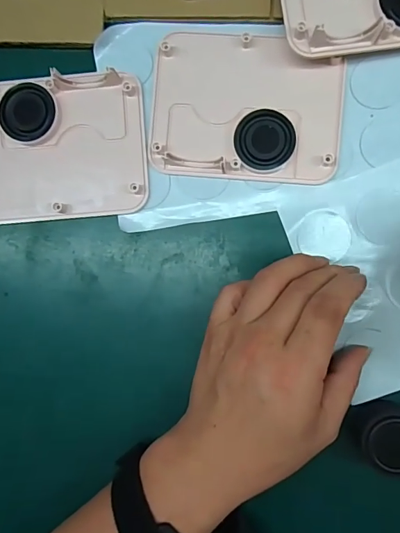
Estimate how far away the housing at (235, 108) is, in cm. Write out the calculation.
Edges: (153, 108), (342, 108)
True size ≈ 12.5 cm
Size in pixels = 342 - 153 = 189 px
Focal length ≈ 430 px
Depth = focal length × true size / size in pixels = 430 × 12.5 / 189 = 28.4 cm
